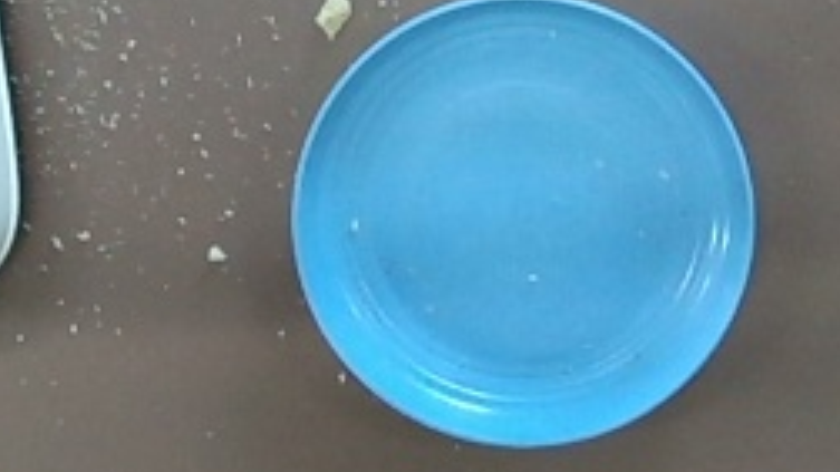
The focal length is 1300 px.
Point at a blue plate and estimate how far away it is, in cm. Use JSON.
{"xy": [523, 222], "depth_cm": 57.3}
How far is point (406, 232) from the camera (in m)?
0.576
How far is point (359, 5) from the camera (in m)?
0.573
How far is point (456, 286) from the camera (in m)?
0.577
